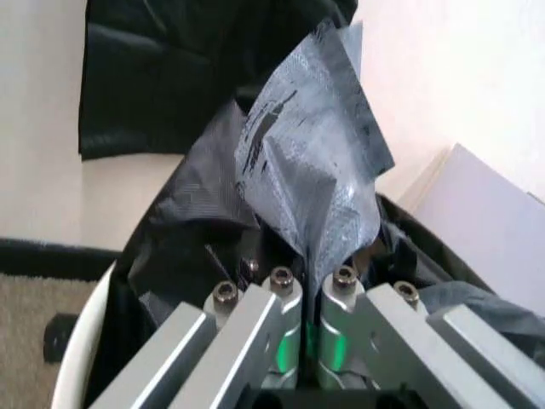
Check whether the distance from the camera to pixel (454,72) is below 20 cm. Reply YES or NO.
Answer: NO
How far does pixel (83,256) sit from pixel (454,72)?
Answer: The distance is about 70.7 cm.
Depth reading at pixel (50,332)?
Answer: It's about 40.6 cm away.
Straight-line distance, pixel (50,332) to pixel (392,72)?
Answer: It's about 62.8 cm.
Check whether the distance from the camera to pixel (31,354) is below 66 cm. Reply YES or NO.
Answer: YES
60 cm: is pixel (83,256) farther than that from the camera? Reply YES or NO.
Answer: NO
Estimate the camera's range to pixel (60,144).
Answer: About 33.8 cm from the camera.
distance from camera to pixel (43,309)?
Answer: About 42.5 cm.
